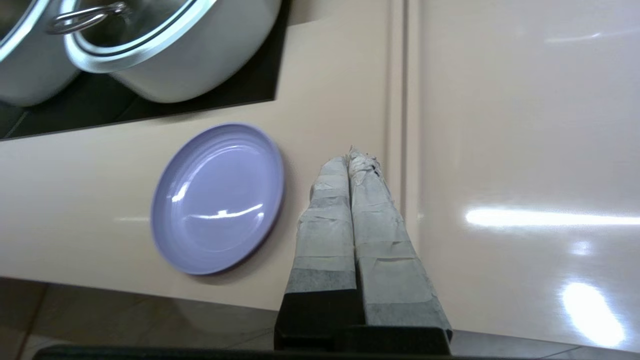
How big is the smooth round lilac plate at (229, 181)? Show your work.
Real span: about 19.3 cm
Edge pixels: (171, 263), (264, 134)
Span in the image = sqrt((264 - 171)^2 + (263 - 134)^2) = 159 px
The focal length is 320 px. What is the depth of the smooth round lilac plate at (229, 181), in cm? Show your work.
Distance = focal length * real span / span in the image = 320 * 19.3 / 159 = 38.8 cm
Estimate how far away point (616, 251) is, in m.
0.255
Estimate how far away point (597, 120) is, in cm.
29.2
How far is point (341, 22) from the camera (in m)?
0.443
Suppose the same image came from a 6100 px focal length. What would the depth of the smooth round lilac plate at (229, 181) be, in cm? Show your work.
Distance = focal length * real span / span in the image = 6100 * 19.3 / 159 = 740.4 cm
